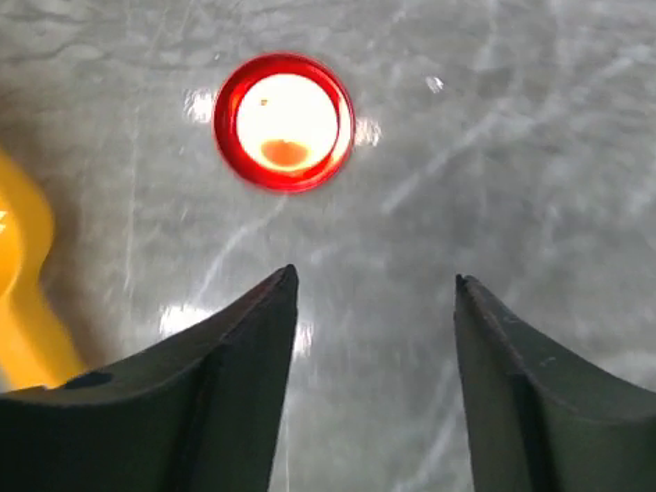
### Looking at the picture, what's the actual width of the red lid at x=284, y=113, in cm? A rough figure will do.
Best guess: 6 centimetres.

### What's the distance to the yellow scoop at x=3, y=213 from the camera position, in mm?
Approximately 219 millimetres.

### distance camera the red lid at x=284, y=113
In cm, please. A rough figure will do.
26 centimetres, roughly.

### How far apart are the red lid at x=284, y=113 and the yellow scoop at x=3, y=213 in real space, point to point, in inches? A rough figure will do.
I'd say 5 inches.

